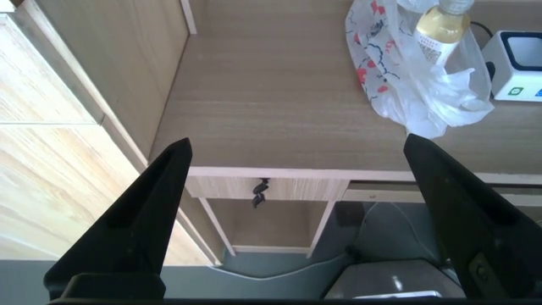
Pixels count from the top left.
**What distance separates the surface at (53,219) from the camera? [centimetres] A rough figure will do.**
60 centimetres

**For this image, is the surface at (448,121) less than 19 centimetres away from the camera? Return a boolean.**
False

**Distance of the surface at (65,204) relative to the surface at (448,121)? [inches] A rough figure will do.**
26 inches

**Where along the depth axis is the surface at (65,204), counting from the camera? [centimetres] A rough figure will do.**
53 centimetres

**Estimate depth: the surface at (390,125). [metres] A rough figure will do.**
0.46 metres

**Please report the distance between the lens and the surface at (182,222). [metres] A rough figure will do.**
0.62 metres

